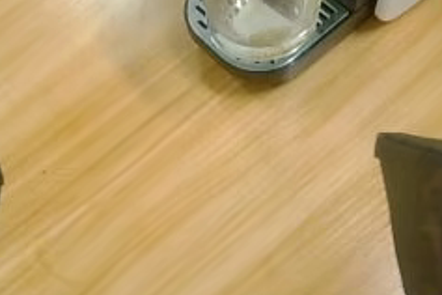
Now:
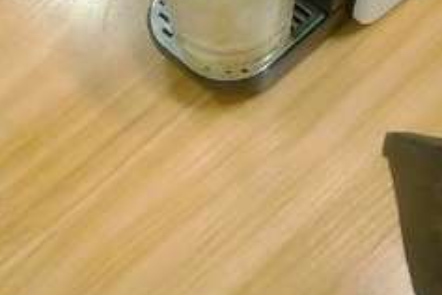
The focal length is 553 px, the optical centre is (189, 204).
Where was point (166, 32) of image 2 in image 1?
[202, 24]
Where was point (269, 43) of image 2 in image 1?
[296, 38]
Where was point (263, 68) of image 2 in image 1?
[290, 60]
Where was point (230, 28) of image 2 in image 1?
[262, 24]
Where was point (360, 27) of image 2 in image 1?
[382, 23]
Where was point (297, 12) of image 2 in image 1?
[323, 9]
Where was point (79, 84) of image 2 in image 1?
[119, 69]
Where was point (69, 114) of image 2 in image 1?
[110, 97]
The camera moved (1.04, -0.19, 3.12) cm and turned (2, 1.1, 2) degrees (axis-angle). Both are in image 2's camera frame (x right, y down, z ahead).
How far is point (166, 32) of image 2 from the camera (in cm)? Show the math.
In image 1: (202, 24)
Lens distortion: small
Corrected for the turn = (202, 24) rotated by (-2, -1.1, -2) degrees = (185, 45)
Disparity in x = 185 − 166 = 19 px
Pixels from centre = 185 − 189 = -4 px
Depth = (focal length × move right − pixels from centre × move ahead) / disparity = (553 × 1.04 − (-4) × 3.12) / 19 = (575.12 − (-12.48)) / 19 = 587.6 / 19 = 30.9 cm
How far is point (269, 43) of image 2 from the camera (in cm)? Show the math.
In image 1: (296, 38)
Lens distortion: small
Corrected for the turn = (296, 38) rotated by (-2, -1.1, -2) degrees = (279, 56)
Disparity in y = 56 − 43 = 13 px
Pixels from centre = 56 − 204 = -148 px
Depth = (focal length × move down − pixels from centre × move ahead) / disparity = (553 × (-0.19) − (-148) × 3.12) / 13 = (-105.07 − (-461.76)) / 13 = 356.69 / 13 = 27.4 cm
